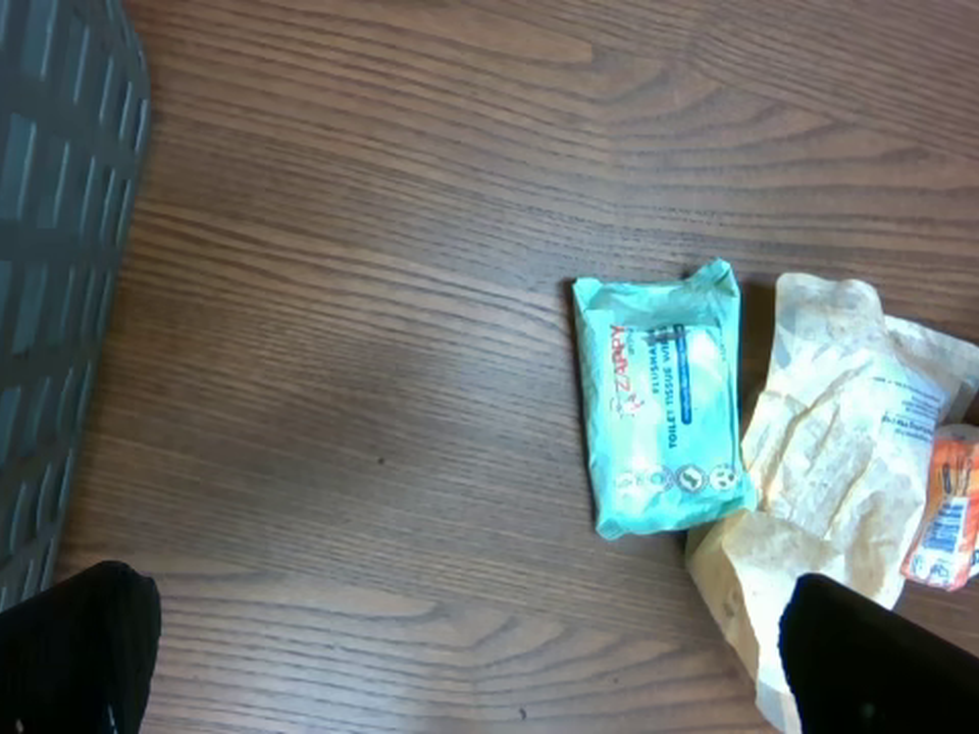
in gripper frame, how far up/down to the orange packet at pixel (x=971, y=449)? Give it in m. The gripper should go 0.097 metres down.
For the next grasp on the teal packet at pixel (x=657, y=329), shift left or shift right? Going by the photo, right.
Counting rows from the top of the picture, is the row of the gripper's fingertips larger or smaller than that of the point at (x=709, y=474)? The row number is larger for the gripper's fingertips.
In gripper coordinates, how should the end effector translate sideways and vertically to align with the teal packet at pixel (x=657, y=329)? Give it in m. You'd move 0.089 metres right and 0.046 metres down.
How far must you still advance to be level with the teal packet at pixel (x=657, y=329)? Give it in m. Around 0.212 metres to go.
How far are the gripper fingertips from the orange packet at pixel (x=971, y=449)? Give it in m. The gap is 0.319 metres.
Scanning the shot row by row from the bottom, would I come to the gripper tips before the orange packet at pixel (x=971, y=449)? Yes.
